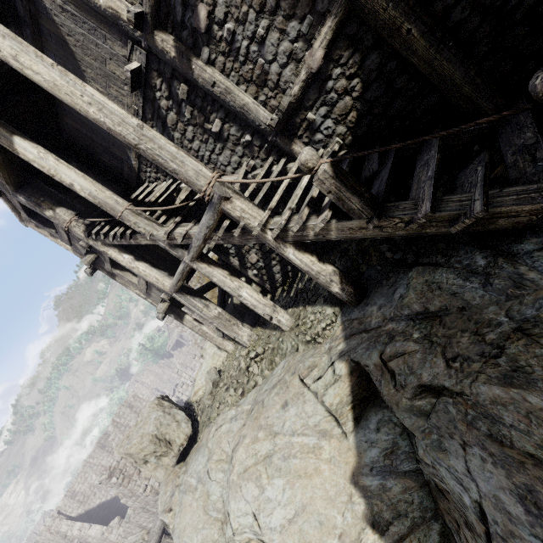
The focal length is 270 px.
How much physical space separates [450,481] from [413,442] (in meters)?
0.93

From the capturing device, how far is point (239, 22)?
174 inches

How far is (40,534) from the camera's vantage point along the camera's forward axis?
75.9 feet

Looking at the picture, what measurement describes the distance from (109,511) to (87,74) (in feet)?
134

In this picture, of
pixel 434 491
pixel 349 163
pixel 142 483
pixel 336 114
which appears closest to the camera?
pixel 434 491

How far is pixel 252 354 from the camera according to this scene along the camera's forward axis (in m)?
7.45

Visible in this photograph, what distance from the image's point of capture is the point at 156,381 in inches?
2066

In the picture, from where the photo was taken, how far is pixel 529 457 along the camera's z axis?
2.07 m

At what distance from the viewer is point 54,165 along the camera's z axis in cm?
568

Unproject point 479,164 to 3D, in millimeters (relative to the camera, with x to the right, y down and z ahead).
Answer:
(2639, -1360, 3439)

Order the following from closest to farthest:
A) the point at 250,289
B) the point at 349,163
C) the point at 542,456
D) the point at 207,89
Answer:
the point at 542,456 → the point at 349,163 → the point at 207,89 → the point at 250,289

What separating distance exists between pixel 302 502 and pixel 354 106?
21.8 ft

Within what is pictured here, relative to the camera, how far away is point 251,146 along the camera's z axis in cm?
601

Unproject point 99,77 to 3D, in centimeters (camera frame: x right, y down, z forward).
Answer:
(-390, -440, 616)

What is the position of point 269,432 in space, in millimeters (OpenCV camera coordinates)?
(-42, 3197, 5398)

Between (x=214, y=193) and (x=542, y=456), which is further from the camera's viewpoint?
(x=214, y=193)

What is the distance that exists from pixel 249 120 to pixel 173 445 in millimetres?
9210

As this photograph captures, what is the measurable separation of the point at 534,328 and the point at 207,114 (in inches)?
251

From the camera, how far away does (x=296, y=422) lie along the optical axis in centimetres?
504

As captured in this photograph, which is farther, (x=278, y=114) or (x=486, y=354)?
(x=278, y=114)

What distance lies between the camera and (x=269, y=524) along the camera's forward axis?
4711 millimetres

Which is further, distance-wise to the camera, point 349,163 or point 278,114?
point 278,114

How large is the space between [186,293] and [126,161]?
4200mm
